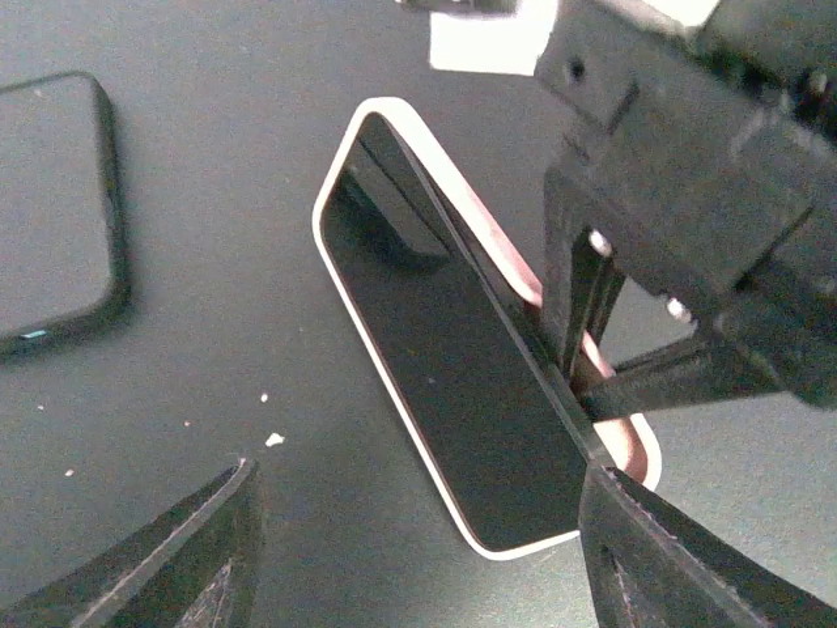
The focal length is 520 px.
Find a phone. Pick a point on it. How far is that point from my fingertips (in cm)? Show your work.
Where the fingertips would meet: at (422, 495), depth ≈ 9.6 cm
Phone: at (437, 291), depth ≈ 16.4 cm
Ahead = object depth - fingertip depth = 16.4 - 9.6 = 6.8 cm
Right of the fingertips ≈ 0.5 cm
Down from the fingertips ≈ -4.2 cm
Total distance = √(ahead² + right² + down²) = √(6.8² + 0.5² + (-4.2)²) = 8.0 cm
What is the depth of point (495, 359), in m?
0.15
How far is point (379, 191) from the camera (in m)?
0.17
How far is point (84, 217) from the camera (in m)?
0.23
